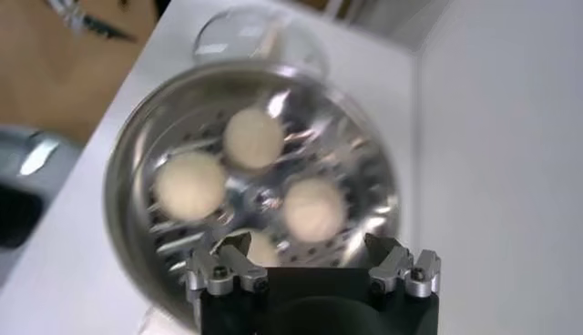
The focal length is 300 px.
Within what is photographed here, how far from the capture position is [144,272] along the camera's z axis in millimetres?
266

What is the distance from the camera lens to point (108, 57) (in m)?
1.285

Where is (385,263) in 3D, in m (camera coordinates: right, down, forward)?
(0.050, 0.052, 0.164)

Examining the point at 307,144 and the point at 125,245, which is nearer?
the point at 125,245

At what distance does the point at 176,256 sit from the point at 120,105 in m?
0.338

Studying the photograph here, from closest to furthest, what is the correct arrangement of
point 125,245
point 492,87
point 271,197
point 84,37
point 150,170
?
point 125,245 → point 150,170 → point 271,197 → point 492,87 → point 84,37

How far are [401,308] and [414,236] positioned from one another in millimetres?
470

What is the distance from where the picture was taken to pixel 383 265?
162mm

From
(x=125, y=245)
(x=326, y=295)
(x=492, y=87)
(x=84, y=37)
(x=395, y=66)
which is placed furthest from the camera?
(x=84, y=37)

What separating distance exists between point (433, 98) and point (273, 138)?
466 millimetres

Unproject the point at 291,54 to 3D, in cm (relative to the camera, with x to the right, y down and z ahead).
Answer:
(-0.7, -25.7, 66.8)

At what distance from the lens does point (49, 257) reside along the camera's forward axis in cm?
40.7

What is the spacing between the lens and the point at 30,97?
114.4 cm

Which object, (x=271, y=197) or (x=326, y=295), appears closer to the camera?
(x=326, y=295)

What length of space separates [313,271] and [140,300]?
1.194 feet

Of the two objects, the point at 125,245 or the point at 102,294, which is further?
the point at 102,294

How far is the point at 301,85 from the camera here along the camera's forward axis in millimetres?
372

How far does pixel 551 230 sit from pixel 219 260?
377mm

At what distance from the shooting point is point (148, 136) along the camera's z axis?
31.7cm

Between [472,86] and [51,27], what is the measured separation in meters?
1.620

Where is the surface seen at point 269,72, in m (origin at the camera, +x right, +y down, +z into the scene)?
(-0.031, -0.117, 0.360)

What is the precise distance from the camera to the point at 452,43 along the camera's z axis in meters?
0.657

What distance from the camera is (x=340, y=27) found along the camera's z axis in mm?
750
